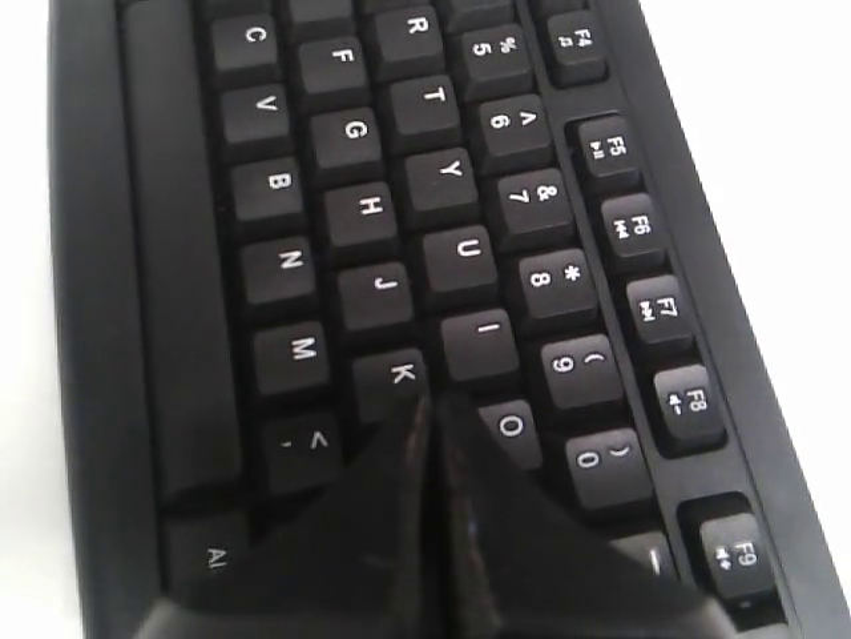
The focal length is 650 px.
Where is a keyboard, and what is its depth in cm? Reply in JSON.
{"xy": [334, 226], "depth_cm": 14.1}
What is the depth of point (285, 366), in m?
0.133
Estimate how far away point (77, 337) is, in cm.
13.9
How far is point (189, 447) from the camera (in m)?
0.129
